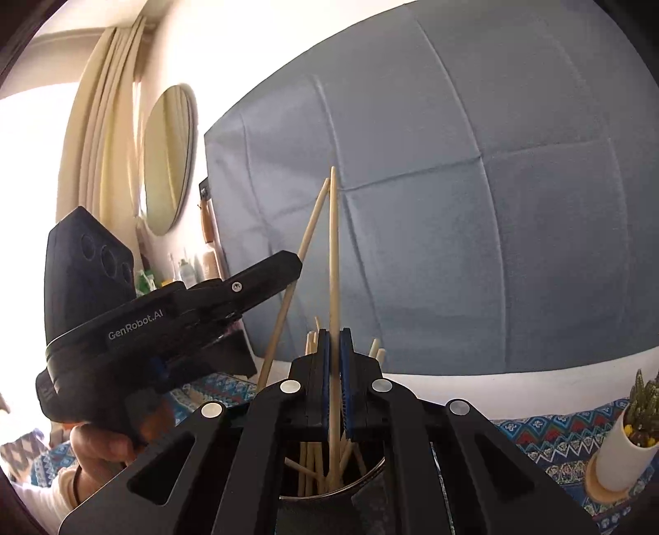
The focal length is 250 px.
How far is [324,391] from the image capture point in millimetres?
81

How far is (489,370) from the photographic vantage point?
0.30m

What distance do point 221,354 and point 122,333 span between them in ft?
1.90

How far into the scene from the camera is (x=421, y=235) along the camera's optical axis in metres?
0.32

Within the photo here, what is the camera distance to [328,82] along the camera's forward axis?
33.4 cm

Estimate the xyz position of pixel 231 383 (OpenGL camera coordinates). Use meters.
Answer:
(-0.208, -0.235, -0.479)

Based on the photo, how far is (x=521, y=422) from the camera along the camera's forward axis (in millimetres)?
198

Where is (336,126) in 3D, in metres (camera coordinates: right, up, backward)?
(0.013, 0.233, -0.350)

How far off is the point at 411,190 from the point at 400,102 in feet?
0.44

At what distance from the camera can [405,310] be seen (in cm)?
36.0

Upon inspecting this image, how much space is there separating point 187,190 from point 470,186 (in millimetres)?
731

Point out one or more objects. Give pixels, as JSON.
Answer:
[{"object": "patterned cloth", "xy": [556, 432]}, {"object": "near-vertical stick", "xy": [334, 255]}, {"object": "small potted cactus", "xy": [634, 432]}]

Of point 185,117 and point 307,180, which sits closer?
point 307,180

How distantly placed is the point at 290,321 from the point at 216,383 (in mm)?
227

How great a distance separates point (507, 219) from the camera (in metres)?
0.25

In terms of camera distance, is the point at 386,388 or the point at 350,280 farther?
the point at 350,280

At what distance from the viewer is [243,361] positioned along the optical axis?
0.62 metres
